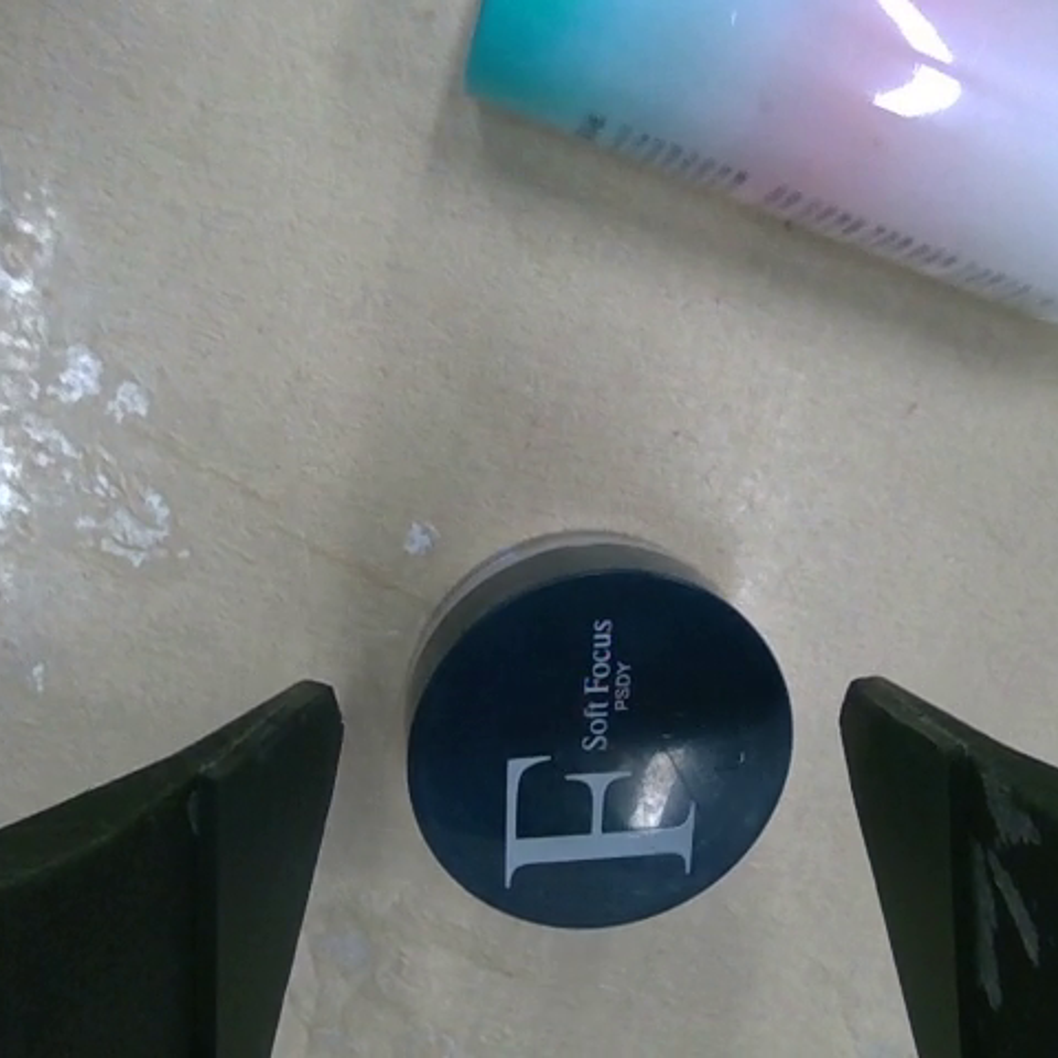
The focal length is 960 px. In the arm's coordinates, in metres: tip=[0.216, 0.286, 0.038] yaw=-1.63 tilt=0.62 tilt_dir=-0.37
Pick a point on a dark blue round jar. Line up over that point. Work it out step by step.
Dark blue round jar: pixel (602, 748)
Where the gripper would land: (587, 702)
Gap right in the image ~ 0.002 m
Gap up in the image ~ -0.008 m
Image right, in the arm's axes = (cos(yaw), sin(yaw)) = (cos(-1.63), sin(-1.63)) = (-0.059, -0.998)
Image up, in the arm's axes = (-sin(yaw), cos(yaw)) = (0.998, -0.059)
Move = gap right * image right + gap up * image up = 0.002 * (-0.059, -0.998) + (-0.008) * (0.998, -0.059) = (-0.008, -0.002) m
Target = tip + move = (0.216, 0.286) + (-0.008, -0.002) = (0.208, 0.284) m
Distance to move = sqrt((-0.008)**2 + (-0.002)**2) = 0.008 m
Lined up to begin with (within 0.02 m)? 0.008 < 0.02, so yes
